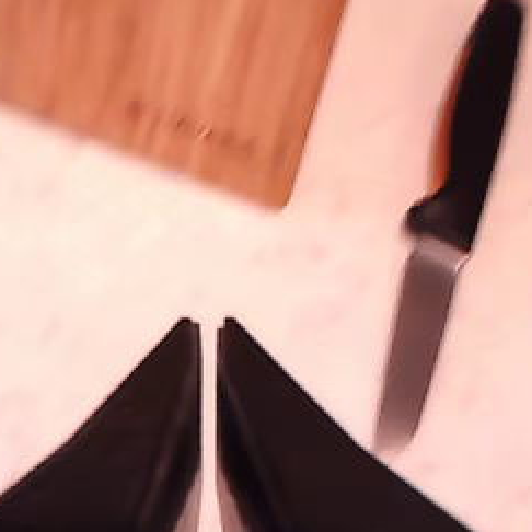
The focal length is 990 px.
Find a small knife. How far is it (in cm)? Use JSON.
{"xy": [445, 246], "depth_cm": 34.3}
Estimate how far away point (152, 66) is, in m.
0.346
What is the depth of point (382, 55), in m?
0.409
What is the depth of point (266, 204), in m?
0.356
